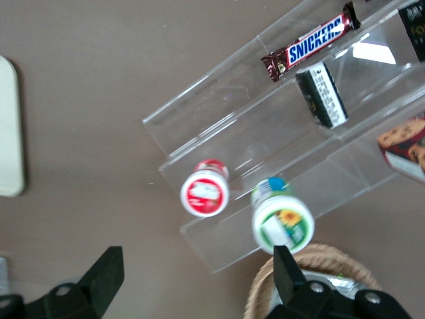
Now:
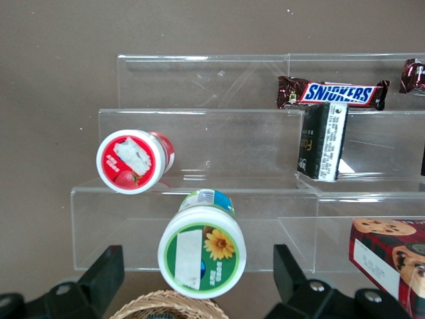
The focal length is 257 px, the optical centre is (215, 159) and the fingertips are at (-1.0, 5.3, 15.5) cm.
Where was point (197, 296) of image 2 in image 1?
[296, 250]
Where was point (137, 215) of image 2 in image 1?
[228, 220]
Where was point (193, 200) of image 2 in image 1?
[258, 194]
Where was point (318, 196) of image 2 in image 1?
[340, 139]
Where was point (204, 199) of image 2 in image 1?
[265, 191]
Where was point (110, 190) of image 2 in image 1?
[204, 217]
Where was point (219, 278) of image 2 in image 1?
[301, 234]
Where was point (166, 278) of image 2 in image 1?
[268, 251]
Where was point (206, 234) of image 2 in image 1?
[278, 215]
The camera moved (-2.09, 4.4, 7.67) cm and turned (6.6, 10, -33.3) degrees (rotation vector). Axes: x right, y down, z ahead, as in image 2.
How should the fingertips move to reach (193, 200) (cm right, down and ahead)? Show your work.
Match in image 1: (258, 194)
Lens distortion: small
Without the rotation = (258, 194) rotated by (-6.6, -10, 33.3) degrees = (180, 228)
Parallax in y = 228 − 200 = 28 px
Pixels from centre = 228 − 159 = 69 px
Depth = (focal length × move down − pixels from centre × move ahead) ÷ parallax = (257 × 4.4 − 69 × 7.67) ÷ 28 = (1130.8 − 529.23) ÷ 28 = 601.57 ÷ 28 = 21.5 cm
Right of the camera = (x − centre x) × depth ÷ focal length = (193 − 215) × 21.5 ÷ 257 = -1.8 cm
Down from the camera = (y − centre y) × depth ÷ focal length = (200 − 159) × 21.5 ÷ 257 = 3.4 cm
Offset = (right, down, depth) − fingertips = (-1.8, 3.4, 21.5) − (-1.0, 5.3, 15.5) = (-0.8, -1.9, 6.0) cm
Is that point where the fingertips would close? no
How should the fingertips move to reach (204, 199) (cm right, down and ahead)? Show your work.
Match in image 1: (265, 191)
Lens distortion: small
Without the rotation = (265, 191) rotated by (-6.6, -10, 33.3) degrees = (188, 229)
Parallax in y = 229 − 199 = 30 px
Pixels from centre = 229 − 159 = 70 px
Depth = (focal length × move down − pixels from centre × move ahead) ÷ parallax = (257 × 4.4 − 70 × 7.67) ÷ 30 = (1130.8 − 536.9) ÷ 30 = 593.9 ÷ 30 = 19.8 cm
Right of the camera = (x − centre x) × depth ÷ focal length = (204 − 215) × 19.8 ÷ 257 = -0.8 cm
Down from the camera = (y − centre y) × depth ÷ focal length = (199 − 159) × 19.8 ÷ 257 = 3.1 cm
Offset = (right, down, depth) − fingertips = (-0.8, 3.1, 19.8) − (-1.0, 5.3, 15.5) = (0.2, -2.2, 4.3) cm
Is that point where the fingertips would close? no
